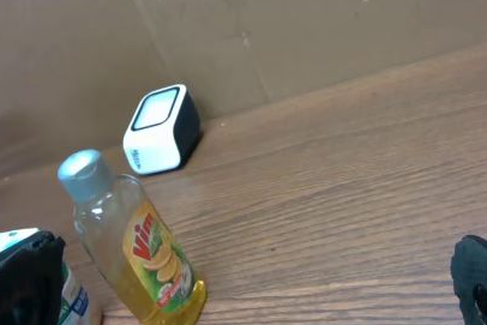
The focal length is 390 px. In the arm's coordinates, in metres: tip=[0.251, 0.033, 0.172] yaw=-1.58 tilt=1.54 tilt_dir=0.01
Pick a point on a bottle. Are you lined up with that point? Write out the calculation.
Bottle: at (133, 246)
Spot straight below the gripper: below the picture
Offset right in the picture: about -0.141 m
Offset up in the picture: about 0.136 m
Picture right, in the arm's axes = (cos(yaw), sin(yaw)) = (cos(-1.58), sin(-1.58)) = (-0.009, -1.000)
Picture up, in the arm's axes = (-sin(yaw), cos(yaw)) = (1.000, -0.009)
Move = offset right * picture right + offset up * picture up = -0.141 * (-0.009, -1.000) + 0.136 * (1.000, -0.009) = (0.137, 0.140) m
Goal = tip + move = (0.251, 0.033) + (0.137, 0.140) = (0.388, 0.173) m
Length of the move = sqrt(0.137^2 + 0.140^2) = 0.196 m
Lined up (within 0.02 m)? 0.196 >= 0.02, so no
